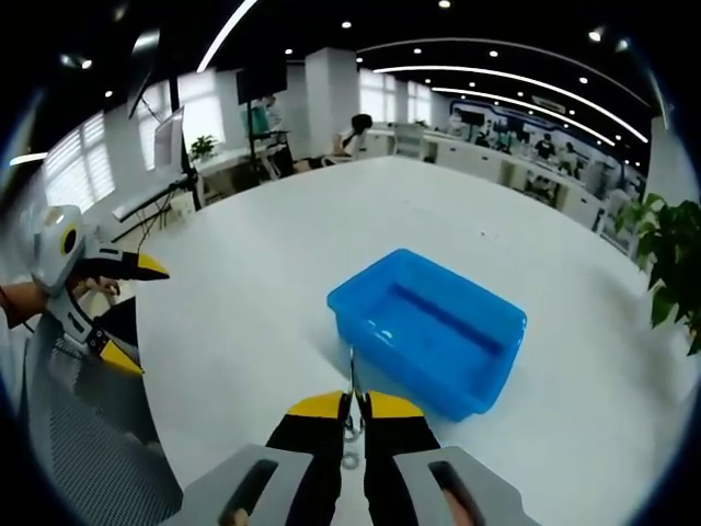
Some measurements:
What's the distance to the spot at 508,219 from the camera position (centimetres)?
Approximately 48.4 centimetres

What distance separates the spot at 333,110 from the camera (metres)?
Approximately 3.335 metres

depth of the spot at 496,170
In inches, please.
Approximately 75.0 inches

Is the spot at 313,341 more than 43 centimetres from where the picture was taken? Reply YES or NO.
NO

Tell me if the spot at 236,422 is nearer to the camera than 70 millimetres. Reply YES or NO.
NO

